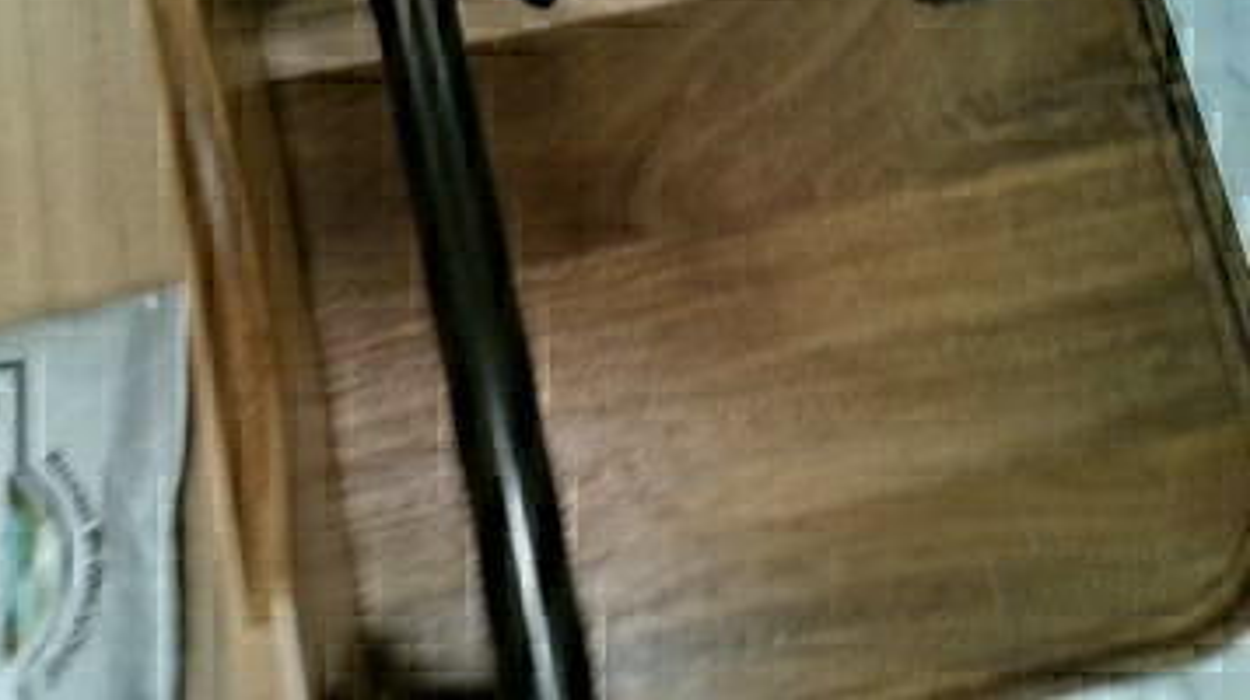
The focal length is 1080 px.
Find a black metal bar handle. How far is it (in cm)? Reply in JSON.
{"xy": [449, 169], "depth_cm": 26.1}
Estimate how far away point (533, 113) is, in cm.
33.6
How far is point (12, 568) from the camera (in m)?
0.266
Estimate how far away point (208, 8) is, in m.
0.252
